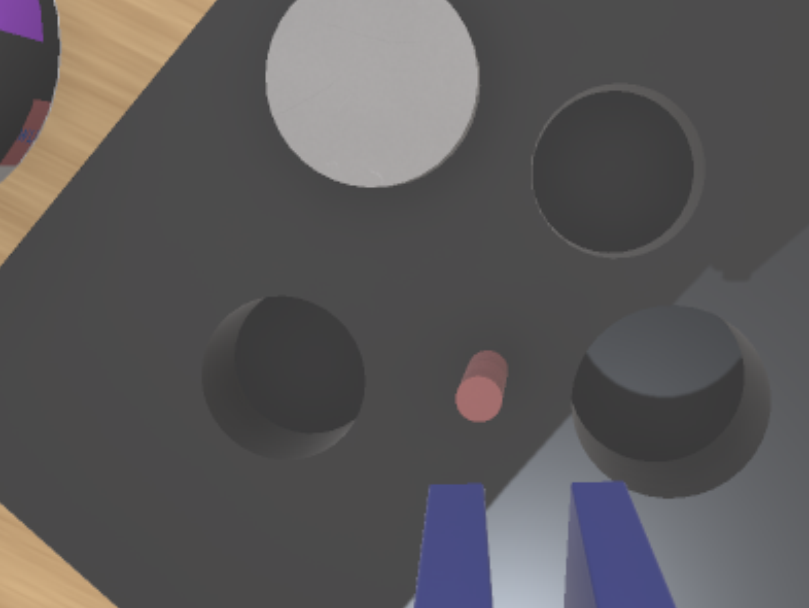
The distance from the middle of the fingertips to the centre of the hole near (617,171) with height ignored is 4.8 cm.
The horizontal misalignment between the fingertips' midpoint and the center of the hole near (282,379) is 4.6 cm.
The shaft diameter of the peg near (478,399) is 0.7 cm.
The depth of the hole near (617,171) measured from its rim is 1.4 cm.
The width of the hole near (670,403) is 3.5 cm.
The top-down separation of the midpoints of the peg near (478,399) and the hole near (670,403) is 3.3 cm.
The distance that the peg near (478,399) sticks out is 2.4 cm.
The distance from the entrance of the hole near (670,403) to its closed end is 2.4 cm.
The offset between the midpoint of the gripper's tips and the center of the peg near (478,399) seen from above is 1.4 cm.
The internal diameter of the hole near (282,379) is 3.0 cm.
